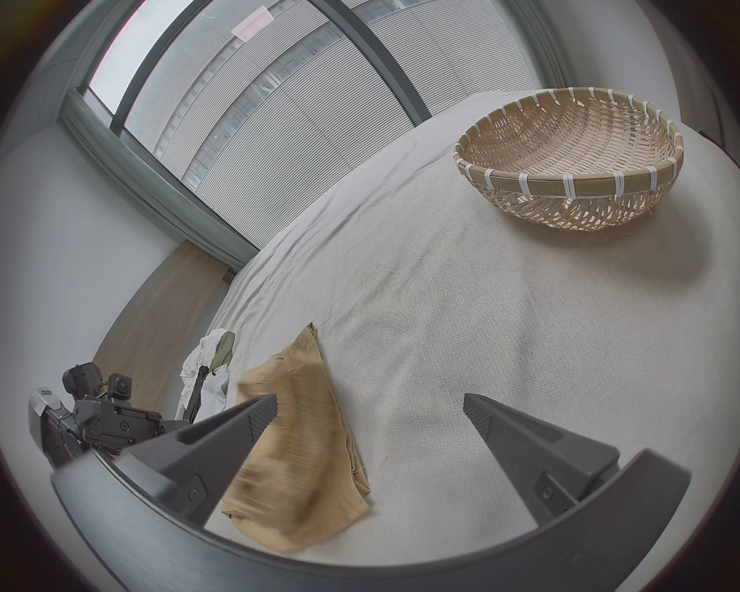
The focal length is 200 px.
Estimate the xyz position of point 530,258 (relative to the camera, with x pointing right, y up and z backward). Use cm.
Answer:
(14.9, 3.6, -15.0)

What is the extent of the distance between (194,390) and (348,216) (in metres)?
0.699

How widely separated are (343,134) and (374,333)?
120.5cm

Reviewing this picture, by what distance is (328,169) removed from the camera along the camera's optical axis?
3.458 ft

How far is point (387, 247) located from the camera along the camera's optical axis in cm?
30.9

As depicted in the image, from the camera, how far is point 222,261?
122.7 centimetres

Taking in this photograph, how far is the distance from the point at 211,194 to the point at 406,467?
5.278 feet

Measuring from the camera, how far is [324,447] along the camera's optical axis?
0.524ft

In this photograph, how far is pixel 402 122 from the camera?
91.6 cm

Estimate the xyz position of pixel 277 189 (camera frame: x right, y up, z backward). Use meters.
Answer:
(-0.566, 0.671, -1.091)

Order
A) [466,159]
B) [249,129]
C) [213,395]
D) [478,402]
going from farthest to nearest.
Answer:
[249,129] → [213,395] → [466,159] → [478,402]

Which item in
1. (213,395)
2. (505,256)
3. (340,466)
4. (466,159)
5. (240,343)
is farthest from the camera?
(240,343)

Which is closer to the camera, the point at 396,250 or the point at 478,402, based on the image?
the point at 478,402

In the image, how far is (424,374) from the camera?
159mm

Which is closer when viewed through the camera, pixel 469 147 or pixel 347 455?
pixel 347 455

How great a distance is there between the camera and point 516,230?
17.4 cm

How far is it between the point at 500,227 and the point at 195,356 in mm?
896

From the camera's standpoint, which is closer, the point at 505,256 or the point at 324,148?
the point at 505,256

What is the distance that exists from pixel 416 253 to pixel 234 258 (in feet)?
4.710

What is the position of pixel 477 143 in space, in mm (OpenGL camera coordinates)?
(157, 221, -219)

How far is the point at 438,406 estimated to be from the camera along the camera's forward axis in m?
0.137

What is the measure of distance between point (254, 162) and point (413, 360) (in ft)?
4.467

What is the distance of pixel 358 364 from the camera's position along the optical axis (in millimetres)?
213
